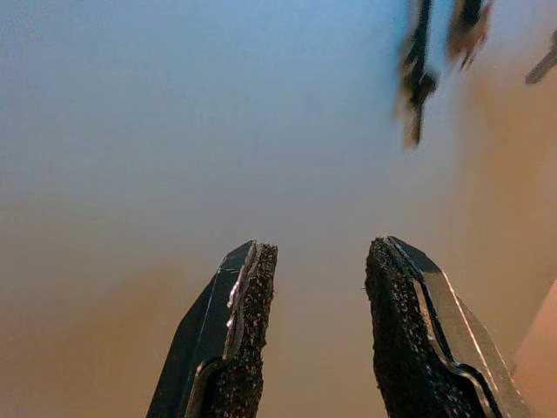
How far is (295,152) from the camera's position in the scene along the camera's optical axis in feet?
0.62

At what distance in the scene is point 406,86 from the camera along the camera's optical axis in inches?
8.09

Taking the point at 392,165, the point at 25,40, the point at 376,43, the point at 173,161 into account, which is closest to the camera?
the point at 25,40

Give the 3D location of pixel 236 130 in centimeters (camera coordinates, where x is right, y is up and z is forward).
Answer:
(-2.1, 3.6, 16.6)

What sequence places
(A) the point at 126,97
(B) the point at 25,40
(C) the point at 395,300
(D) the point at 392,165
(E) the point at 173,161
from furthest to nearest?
(D) the point at 392,165 → (E) the point at 173,161 → (A) the point at 126,97 → (B) the point at 25,40 → (C) the point at 395,300

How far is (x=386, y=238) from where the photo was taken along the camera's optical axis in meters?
0.10

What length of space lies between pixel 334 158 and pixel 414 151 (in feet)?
0.21

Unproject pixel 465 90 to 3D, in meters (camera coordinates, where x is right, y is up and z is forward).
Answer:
(0.119, 0.076, 0.228)

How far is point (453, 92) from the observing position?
22.5 cm

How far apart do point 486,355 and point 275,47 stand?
14.0 centimetres

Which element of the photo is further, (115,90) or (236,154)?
(236,154)

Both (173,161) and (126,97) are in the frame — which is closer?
(126,97)

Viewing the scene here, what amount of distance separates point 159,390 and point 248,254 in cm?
4.1

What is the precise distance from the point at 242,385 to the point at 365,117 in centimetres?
16.7

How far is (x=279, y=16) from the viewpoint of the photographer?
0.15 metres

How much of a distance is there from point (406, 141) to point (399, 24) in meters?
0.07

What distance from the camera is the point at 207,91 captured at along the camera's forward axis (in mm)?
151

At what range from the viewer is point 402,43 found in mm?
190

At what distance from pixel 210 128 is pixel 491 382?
13.6 centimetres

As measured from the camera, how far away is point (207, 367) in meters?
0.07

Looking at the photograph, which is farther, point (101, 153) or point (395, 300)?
point (101, 153)

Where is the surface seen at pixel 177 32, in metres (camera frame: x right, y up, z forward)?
(-0.039, 0.066, 0.134)

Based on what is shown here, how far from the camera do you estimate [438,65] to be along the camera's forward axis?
0.682 ft
